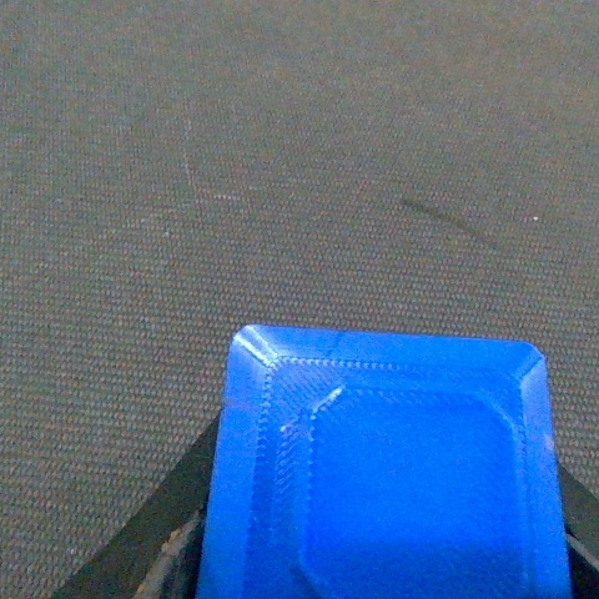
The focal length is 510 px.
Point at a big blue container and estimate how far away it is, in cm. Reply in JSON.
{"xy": [386, 462], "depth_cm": 6.5}
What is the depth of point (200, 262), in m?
0.157
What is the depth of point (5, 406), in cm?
13.5
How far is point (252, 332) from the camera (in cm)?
7.1
